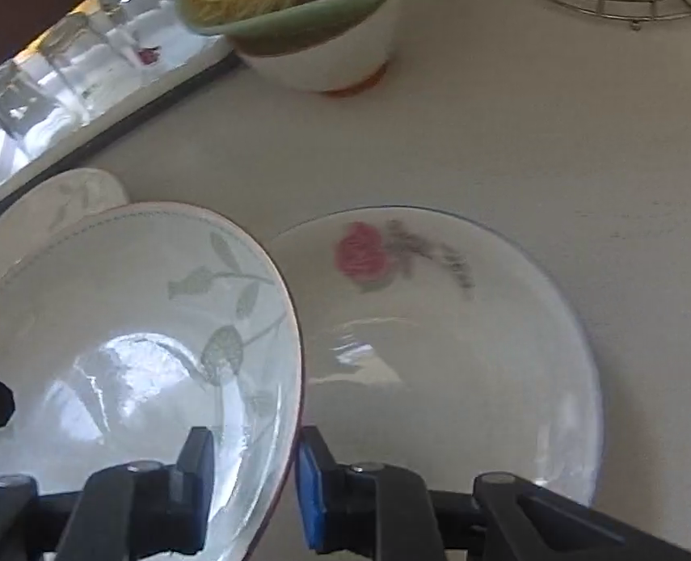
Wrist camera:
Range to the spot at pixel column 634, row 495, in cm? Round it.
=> Looks like 20 cm.
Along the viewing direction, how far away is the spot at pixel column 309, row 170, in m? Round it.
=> The depth is 0.35 m.
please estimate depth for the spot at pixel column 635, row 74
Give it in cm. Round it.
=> I'd say 30 cm.
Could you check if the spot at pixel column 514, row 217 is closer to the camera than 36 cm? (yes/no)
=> Yes.
